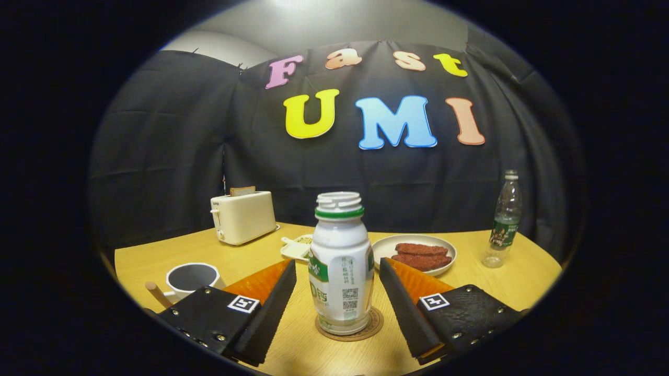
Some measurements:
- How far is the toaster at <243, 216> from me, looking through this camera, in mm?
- The depth of the toaster at <243, 216> is 519 millimetres.
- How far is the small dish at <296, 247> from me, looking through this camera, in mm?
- The depth of the small dish at <296, 247> is 424 millimetres.
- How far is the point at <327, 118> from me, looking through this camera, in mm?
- The depth of the point at <327, 118> is 819 millimetres.
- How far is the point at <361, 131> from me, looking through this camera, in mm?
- The depth of the point at <361, 131> is 763 millimetres.
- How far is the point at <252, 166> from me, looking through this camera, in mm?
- The depth of the point at <252, 166> is 1015 millimetres.
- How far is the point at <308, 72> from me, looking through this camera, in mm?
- The depth of the point at <308, 72> is 854 millimetres.
